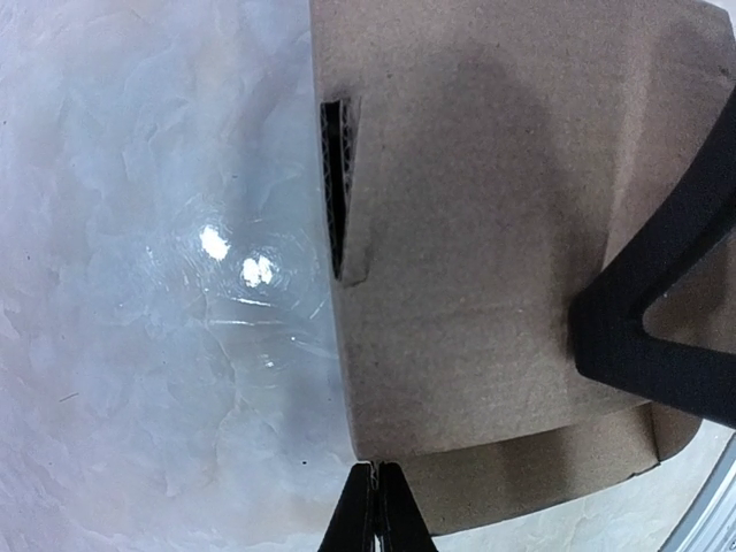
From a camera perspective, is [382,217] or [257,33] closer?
[382,217]

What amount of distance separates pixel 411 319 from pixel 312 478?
10.0cm

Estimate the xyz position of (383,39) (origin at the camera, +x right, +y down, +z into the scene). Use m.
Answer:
(0.003, -0.044, 0.067)

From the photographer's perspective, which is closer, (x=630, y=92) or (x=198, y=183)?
(x=630, y=92)

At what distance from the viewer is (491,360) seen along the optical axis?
0.243 ft

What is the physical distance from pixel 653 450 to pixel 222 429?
0.525ft

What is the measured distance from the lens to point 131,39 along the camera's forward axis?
115 mm

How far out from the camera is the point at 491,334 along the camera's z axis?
0.073 m

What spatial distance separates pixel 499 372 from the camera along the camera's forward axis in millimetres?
75

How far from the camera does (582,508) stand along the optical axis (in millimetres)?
150

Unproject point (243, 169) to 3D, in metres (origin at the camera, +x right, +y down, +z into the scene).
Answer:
(-0.040, -0.035, 0.124)

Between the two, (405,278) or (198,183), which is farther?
(198,183)

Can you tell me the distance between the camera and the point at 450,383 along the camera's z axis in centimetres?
7.4

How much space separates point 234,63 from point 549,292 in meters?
0.119

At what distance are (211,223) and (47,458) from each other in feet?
0.456

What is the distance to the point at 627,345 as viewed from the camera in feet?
0.210

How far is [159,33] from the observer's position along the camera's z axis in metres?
0.115

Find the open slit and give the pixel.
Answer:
[337,190]
